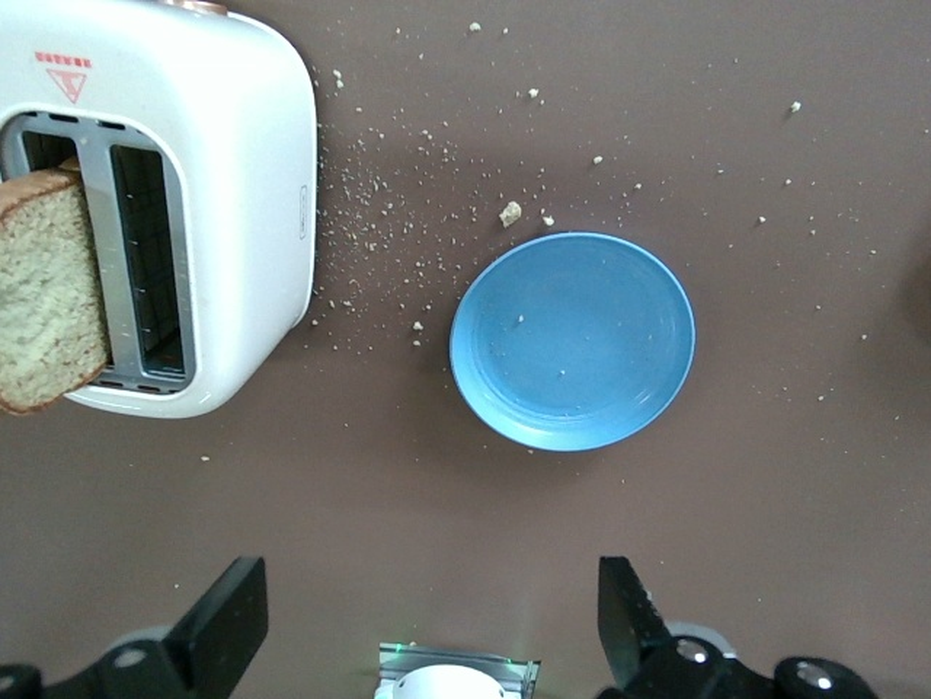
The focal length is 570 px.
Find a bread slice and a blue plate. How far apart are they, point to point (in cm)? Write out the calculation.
Bread slice: pixel (53, 324), depth ≈ 28.4 cm
Blue plate: pixel (573, 338), depth ≈ 47.5 cm
Gap across the image ≈ 29.9 cm
Depth gap = 47.5 - 28.4 = 19.1 cm
Distance = √(gap across the image² + depth gap²) = √(29.9² + 19.1²) = 35.5 cm
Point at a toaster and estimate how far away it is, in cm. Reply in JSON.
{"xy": [179, 101], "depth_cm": 25.7}
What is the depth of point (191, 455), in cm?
55.1
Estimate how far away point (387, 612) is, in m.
0.65
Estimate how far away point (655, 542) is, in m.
0.58
